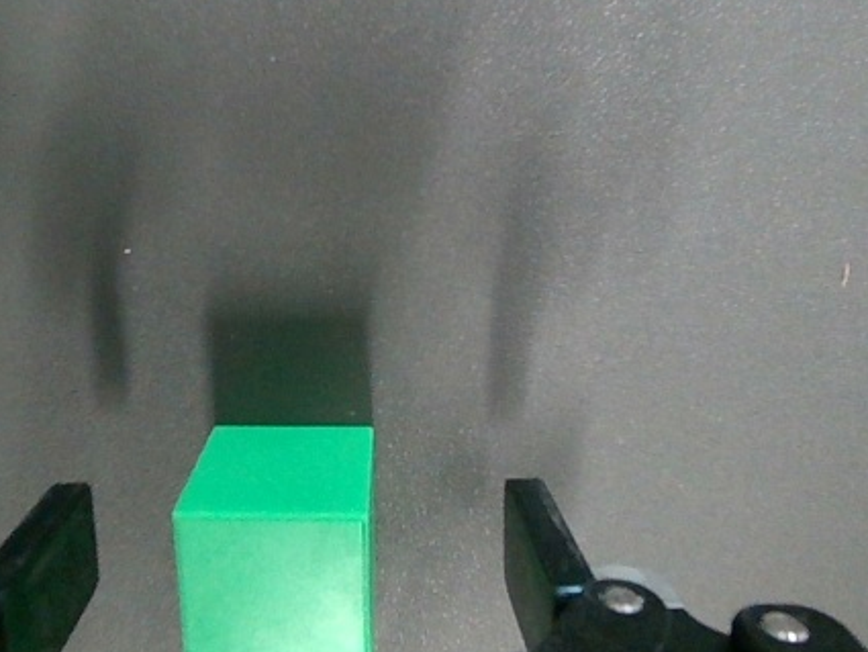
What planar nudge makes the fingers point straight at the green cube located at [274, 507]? Left 0.3 centimeters, then up 1.9 centimeters
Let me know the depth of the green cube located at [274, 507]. 13.6 centimeters
